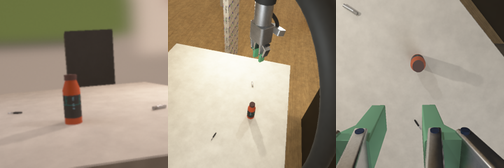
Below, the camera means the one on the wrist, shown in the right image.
Judging by eye, the bottle @ column 418, row 63 is thirty-nine centimetres from the camera.
Relative to the camera, the plug @ column 417, row 123 sits at a depth of fifty-six centimetres.
Along the camera's viewing axis, the battery @ column 350, row 9 is forty-five centimetres out.
From the viewpoint of this photo, pixel column 481, row 8 is one hundred seven centimetres away.
The range from the camera to pixel column 397, row 30 is forty-eight centimetres.
